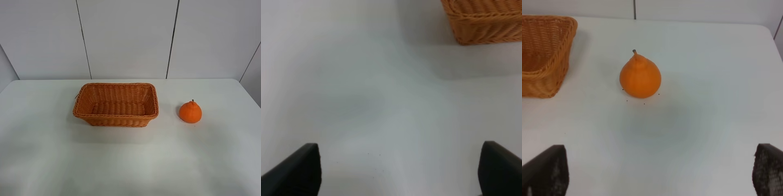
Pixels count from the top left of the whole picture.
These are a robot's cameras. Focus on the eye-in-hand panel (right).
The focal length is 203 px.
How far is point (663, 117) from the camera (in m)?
0.43
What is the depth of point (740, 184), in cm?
33.8
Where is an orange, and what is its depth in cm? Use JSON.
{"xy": [640, 77], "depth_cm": 41.2}
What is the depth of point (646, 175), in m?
0.35
